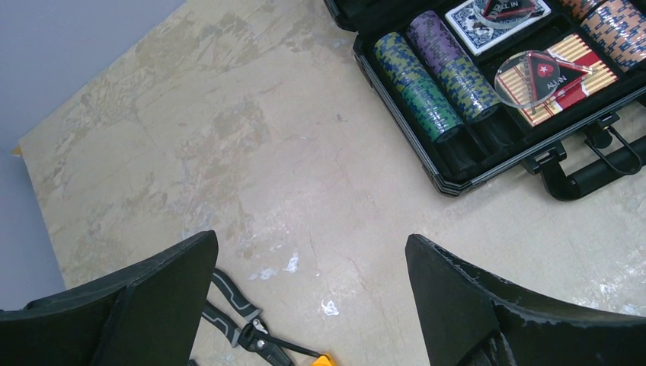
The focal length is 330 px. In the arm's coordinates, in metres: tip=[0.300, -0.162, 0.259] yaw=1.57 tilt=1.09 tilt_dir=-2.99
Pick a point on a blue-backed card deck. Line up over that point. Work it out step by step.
Blue-backed card deck: at (481, 37)
Spot straight below the gripper: (378, 253)
Gap right in the picture ≈ 0.128 m
Gap up in the picture ≈ 0.238 m
Picture right, in the arm's axes = (cos(yaw), sin(yaw)) = (cos(1.57), sin(1.57)) = (0.001, 1.000)
Picture up, in the arm's axes = (-sin(yaw), cos(yaw)) = (-1.000, 0.001)
Move = gap right × picture right + gap up × picture up = 0.128 × (0.001, 1.000) + 0.238 × (-1.000, 0.001) = (-0.238, 0.128) m
Goal = tip + move = (0.300, -0.162) + (-0.238, 0.128) = (0.062, -0.034) m
Length of the move = √((-0.238)² + 0.128²) = 0.270 m
Lined up already (within 0.02 m)? 0.270 ≥ 0.02, so no
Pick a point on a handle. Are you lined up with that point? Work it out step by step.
Handle: at (247, 310)
Spot straight below the gripper: (378, 253)
Gap right in the picture ≈ -0.159 m
Gap up in the picture ≈ -0.069 m
Picture right, in the arm's axes = (cos(yaw), sin(yaw)) = (cos(1.57), sin(1.57)) = (0.001, 1.000)
Picture up, in the arm's axes = (-sin(yaw), cos(yaw)) = (-1.000, 0.001)
Move = gap right × picture right + gap up × picture up = -0.159 × (0.001, 1.000) + (-0.069) × (-1.000, 0.001) = (0.069, -0.159) m
Goal = tip + move = (0.300, -0.162) + (0.069, -0.159) = (0.369, -0.321) m
Length of the move = √(0.069² + (-0.159)²) = 0.173 m
Lined up (within 0.02 m)? 0.173 ≥ 0.02, so no
